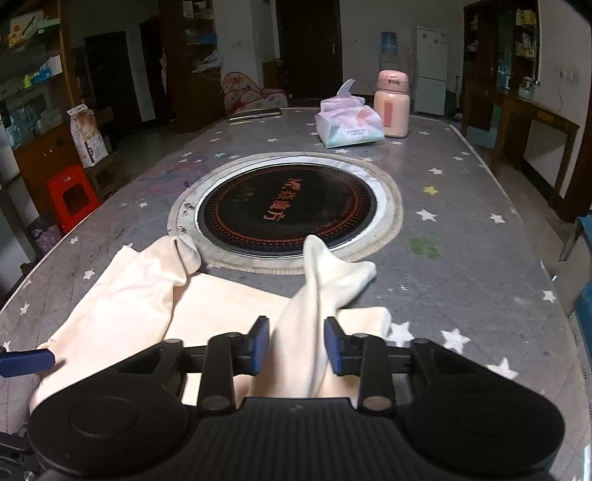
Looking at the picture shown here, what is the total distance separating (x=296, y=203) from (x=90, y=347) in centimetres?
29.4

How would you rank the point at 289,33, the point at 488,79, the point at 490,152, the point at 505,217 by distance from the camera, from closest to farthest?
the point at 505,217, the point at 490,152, the point at 488,79, the point at 289,33

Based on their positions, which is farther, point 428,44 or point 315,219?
point 428,44

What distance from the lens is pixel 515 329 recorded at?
180 mm

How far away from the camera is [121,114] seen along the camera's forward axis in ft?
11.619

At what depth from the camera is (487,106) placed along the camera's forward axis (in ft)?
9.022

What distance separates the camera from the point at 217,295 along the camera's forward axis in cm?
23.0

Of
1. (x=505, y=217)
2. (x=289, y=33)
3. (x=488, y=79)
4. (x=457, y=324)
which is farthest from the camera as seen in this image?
(x=289, y=33)

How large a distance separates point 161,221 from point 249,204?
0.126 m

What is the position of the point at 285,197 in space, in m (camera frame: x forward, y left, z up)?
(0.369, 0.014, 0.080)

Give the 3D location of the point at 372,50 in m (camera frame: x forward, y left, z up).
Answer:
(3.377, -1.241, 3.312)

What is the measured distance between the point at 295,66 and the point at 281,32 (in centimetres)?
70.3

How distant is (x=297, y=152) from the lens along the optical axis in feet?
1.621

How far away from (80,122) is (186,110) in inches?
80.73

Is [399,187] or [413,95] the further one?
[413,95]

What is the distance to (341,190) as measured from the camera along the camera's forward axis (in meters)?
0.375

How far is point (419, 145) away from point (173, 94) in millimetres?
3739

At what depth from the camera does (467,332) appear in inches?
7.43

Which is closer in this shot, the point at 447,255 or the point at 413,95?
the point at 447,255

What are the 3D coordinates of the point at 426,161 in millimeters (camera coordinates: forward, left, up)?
(447, -242, 176)

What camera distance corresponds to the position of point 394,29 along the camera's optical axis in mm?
3009

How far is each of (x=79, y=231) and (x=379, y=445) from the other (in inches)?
19.50

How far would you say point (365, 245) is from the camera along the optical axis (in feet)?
0.919
